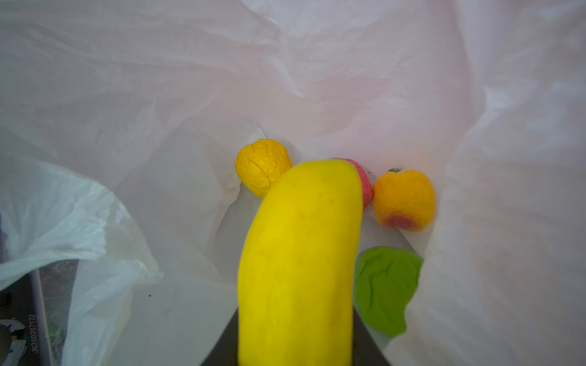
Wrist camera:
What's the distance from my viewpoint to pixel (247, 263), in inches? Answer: 2.6
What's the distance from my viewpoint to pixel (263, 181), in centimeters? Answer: 25.1
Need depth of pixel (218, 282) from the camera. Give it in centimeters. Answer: 24.6
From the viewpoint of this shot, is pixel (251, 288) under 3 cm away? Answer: no
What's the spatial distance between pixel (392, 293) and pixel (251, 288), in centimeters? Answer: 16.5
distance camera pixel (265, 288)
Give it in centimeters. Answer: 6.1
